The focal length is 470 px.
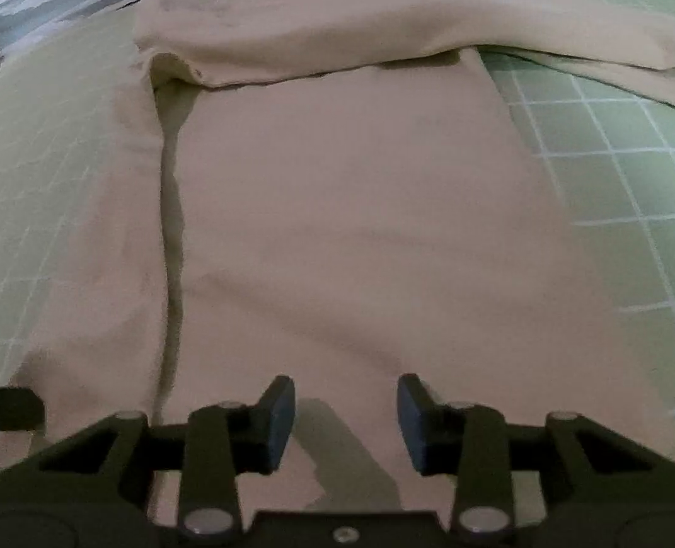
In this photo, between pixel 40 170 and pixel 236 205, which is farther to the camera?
pixel 40 170

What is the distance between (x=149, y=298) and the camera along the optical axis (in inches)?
8.60

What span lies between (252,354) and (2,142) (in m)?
0.436

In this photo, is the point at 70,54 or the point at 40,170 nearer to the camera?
the point at 40,170

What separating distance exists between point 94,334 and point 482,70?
277 mm

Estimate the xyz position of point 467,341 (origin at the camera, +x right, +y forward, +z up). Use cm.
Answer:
(5.1, 17.8, -2.7)

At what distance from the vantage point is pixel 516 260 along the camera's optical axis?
19.4 cm

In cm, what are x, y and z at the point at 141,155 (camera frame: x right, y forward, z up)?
(-13.0, 28.4, 7.8)

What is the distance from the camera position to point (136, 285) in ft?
0.745

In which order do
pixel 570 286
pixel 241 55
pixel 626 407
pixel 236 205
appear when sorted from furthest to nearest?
pixel 241 55 → pixel 236 205 → pixel 570 286 → pixel 626 407

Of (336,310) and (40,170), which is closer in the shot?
(336,310)

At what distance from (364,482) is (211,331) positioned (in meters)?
0.095

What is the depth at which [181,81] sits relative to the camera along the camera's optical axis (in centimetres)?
34.3

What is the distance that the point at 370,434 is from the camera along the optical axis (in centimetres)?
16.4

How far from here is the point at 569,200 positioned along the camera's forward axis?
206 mm

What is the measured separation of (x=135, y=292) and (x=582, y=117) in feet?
0.875

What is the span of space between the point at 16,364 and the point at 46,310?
38 millimetres

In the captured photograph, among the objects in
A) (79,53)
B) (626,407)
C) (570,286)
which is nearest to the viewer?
(626,407)

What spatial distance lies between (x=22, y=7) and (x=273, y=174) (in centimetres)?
71.6

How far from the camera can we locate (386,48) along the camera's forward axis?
0.947ft

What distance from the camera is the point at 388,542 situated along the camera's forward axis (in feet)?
0.172

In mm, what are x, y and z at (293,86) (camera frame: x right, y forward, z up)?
(-31, 305, 129)

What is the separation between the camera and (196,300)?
0.215 metres
